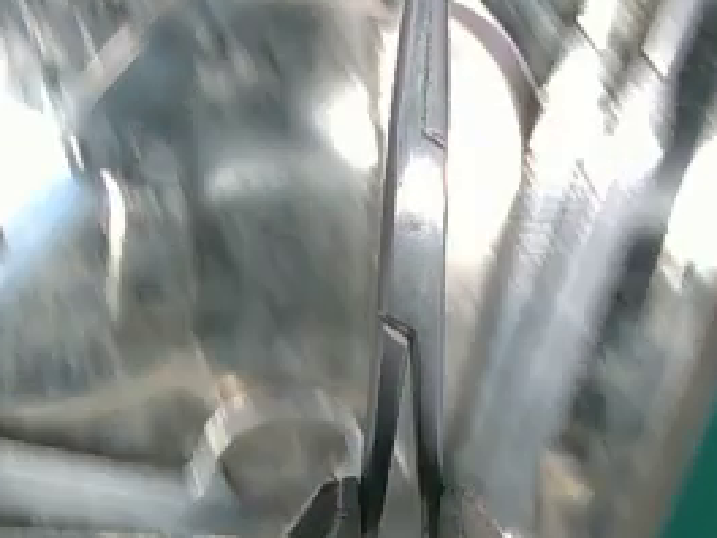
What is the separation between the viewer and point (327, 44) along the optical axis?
15.5 cm

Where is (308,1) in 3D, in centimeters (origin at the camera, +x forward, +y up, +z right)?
(15.2, 3.6, -0.7)

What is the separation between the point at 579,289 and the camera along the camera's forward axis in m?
0.18

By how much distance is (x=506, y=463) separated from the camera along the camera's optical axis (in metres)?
0.19

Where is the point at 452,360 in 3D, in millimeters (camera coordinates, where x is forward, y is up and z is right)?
(180, -16, 16)

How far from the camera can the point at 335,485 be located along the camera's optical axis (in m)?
0.14

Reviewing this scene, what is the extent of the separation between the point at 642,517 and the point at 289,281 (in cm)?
8.5

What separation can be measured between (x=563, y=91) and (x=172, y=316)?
7.0 cm

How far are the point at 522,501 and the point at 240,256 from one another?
7.1 centimetres

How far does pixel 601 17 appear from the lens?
0.16 meters

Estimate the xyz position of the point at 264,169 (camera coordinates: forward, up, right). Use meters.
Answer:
(0.162, 0.014, -0.014)

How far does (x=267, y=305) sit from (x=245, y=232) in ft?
0.04

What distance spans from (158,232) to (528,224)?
57 millimetres

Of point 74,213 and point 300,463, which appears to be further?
point 300,463

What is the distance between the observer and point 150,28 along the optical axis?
5.96 inches

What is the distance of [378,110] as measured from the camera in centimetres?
16.0

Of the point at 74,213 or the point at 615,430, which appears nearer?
the point at 74,213

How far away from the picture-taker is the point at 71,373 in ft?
0.57

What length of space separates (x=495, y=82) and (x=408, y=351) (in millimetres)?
46

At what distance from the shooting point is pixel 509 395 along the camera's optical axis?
7.25 inches
